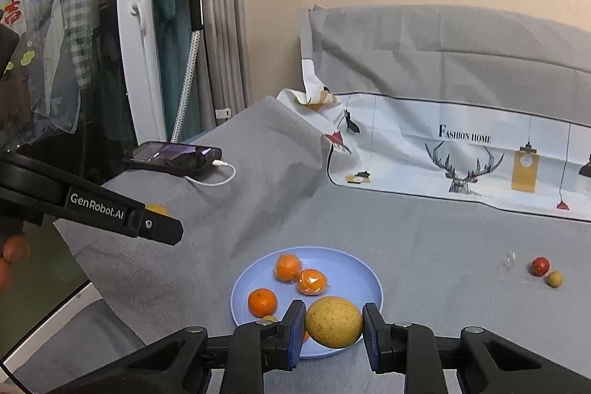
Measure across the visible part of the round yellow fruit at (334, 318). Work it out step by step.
True size ≈ 2.2 cm
Opposite edges: (334, 296), (334, 348)
Size in pixels = 348 - 296 = 52 px
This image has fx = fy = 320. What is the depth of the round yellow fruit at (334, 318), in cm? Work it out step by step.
Distance from the camera = focal length × true size / size in pixels = 320 × 2.2 / 52 = 13.5 cm
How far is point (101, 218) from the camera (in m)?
0.114
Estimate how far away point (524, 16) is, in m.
0.518
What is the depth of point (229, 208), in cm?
46.2
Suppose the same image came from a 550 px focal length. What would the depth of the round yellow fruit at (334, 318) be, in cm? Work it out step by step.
Distance from the camera = focal length × true size / size in pixels = 550 × 2.2 / 52 = 23.3 cm
